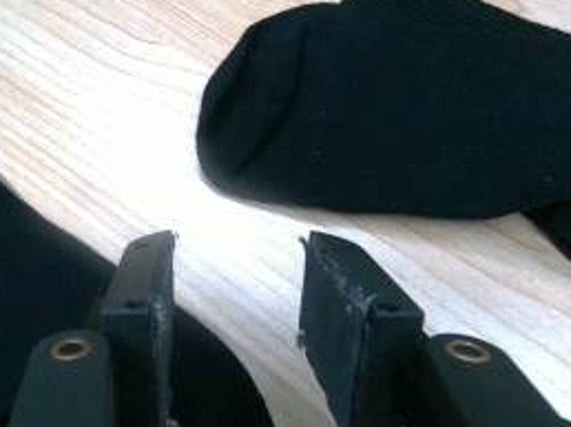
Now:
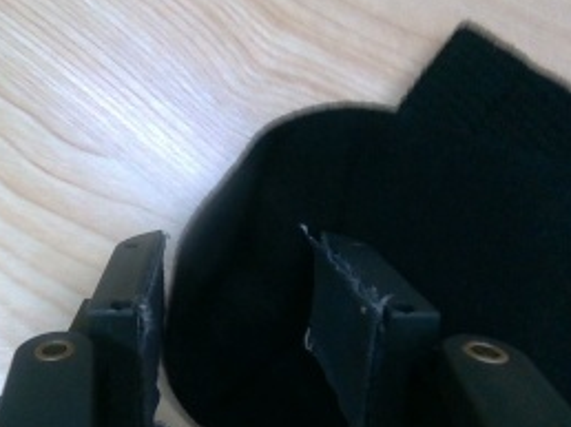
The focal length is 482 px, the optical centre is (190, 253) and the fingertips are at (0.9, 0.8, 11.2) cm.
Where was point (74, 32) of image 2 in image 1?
out of view
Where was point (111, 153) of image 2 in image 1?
[167, 43]
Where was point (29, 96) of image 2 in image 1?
[115, 17]
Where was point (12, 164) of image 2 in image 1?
[105, 53]
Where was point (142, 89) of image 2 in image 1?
[186, 9]
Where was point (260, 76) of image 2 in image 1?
out of view
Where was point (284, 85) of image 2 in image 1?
[278, 1]
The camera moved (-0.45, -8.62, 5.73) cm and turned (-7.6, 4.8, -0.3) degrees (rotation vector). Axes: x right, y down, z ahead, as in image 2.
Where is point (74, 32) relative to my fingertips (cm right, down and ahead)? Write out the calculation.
Same point in image 1: out of view, so can't triangulate
Depth ≈ 13.9 cm
Right of the camera = (x - centre x) × depth / focal length = (74 - 190) × 13.9 / 482 = -3.3 cm
Down from the camera = (y - centre y) × depth / focal length = (32 - 253) × 13.9 / 482 = -6.4 cm
Offset = (right, down, depth) - fingertips = (-3.3, -6.4, 13.9) - (0.9, 0.8, 11.2) = (-4.2, -7.2, 2.7) cm
Would closing now pinch that exact spot? no
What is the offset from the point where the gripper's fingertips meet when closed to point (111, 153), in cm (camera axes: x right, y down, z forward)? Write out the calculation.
Same point in image 1: (167, 43)
Lens distortion: small
With the camera's turn undone = (167, 43) rotated by (7.6, -4.8, 0.3) degrees = (124, -41)
Disparity in y = -41 - 153 = -194 px
Pixels from centre = -41 - 253 = -294 px
Depth = (focal length × move down - pixels from centre × move ahead) / disparity = (482 × (-8.62) - (-294) × 5.73) / (-194) = (-4154.84 - (-1684.62)) / (-194) = -2470.22 / (-194) = 12.7 cm
Right of the camera = (x - centre x) × depth / focal length = (111 - 190) × 12.7 / 482 = -2.1 cm
Down from the camera = (y - centre y) × depth / focal length = (153 - 253) × 12.7 / 482 = -2.6 cm
Offset = (right, down, depth) - fingertips = (-2.1, -2.6, 12.7) - (0.9, 0.8, 11.2) = (-3.0, -3.4, 1.5) cm
Would closing now pinch that exact spot? no
